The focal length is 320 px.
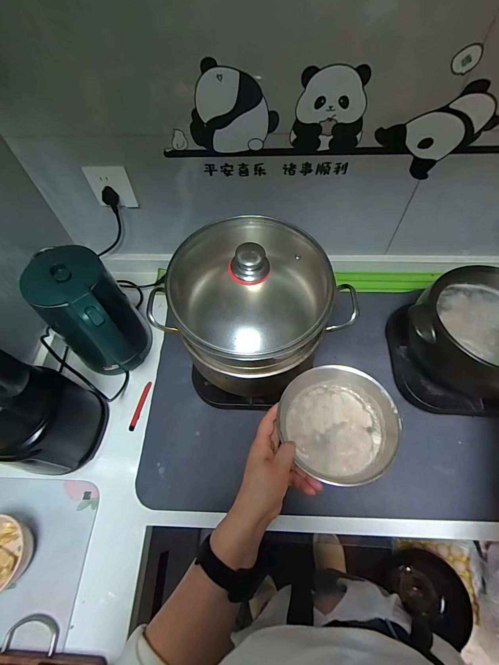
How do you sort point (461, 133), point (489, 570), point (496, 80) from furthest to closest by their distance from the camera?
1. point (489, 570)
2. point (461, 133)
3. point (496, 80)

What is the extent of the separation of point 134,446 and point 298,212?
61.2 centimetres

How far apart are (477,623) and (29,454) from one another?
1.471 meters

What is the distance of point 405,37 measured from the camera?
898 mm

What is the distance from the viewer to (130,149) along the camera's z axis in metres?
0.666

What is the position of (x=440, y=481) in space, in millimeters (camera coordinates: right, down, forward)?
(347, 270, 571)

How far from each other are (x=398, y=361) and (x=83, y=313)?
592mm

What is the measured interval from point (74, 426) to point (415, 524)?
626mm

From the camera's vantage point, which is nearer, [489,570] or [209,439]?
[209,439]

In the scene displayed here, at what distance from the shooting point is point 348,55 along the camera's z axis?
1020mm

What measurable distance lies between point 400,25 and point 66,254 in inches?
43.19

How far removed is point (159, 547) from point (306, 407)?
51.8 centimetres

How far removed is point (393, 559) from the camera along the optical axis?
1.182m

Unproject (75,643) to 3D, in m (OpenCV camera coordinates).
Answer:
(-0.264, 0.472, 0.478)

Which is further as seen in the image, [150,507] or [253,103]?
[150,507]

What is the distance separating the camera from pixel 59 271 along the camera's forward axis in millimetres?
542

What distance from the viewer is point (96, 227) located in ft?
2.762

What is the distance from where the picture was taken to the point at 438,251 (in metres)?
0.774

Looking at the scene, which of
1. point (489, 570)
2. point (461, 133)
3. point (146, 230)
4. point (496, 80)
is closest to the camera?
point (496, 80)

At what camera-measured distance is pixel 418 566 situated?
114.7 centimetres

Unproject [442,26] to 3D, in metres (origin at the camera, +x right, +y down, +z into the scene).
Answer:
(0.515, -0.818, 0.843)

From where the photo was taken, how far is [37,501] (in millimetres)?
575
